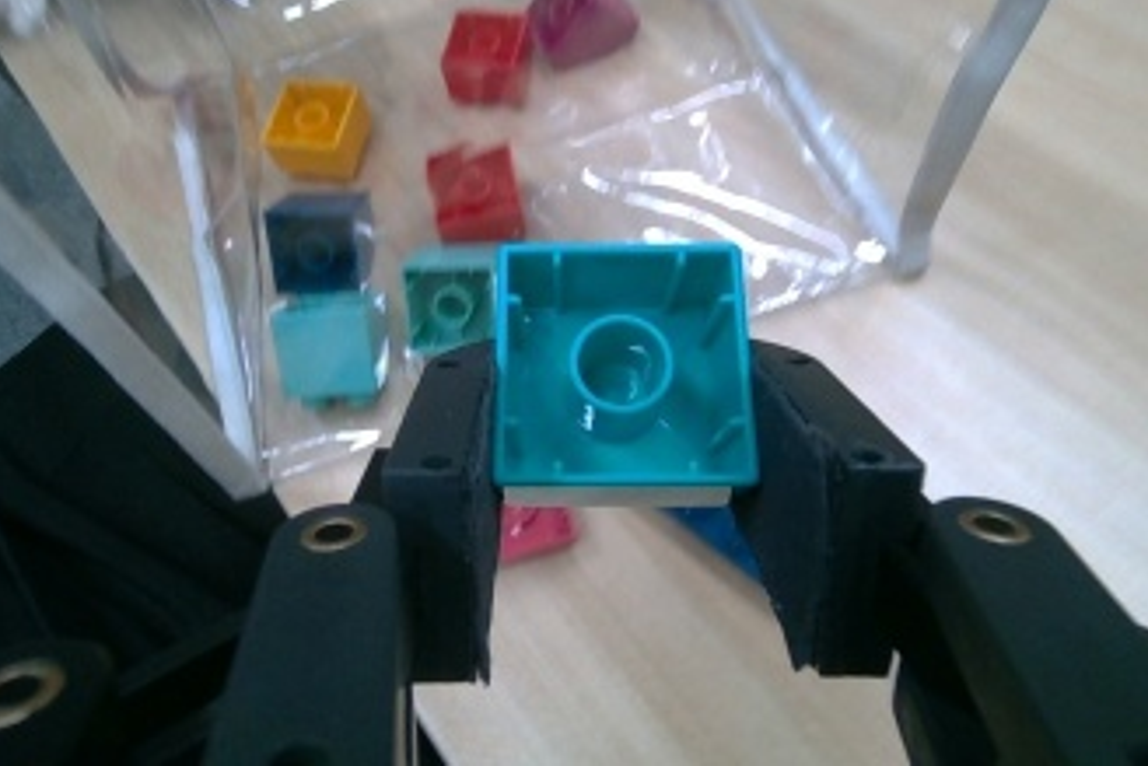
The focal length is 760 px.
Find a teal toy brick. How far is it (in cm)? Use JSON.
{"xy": [600, 288], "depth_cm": 10.1}
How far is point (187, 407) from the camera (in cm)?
20.9
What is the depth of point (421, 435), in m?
0.079
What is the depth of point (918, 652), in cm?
6.9
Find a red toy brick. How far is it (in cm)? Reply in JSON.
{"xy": [474, 180], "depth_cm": 27.8}
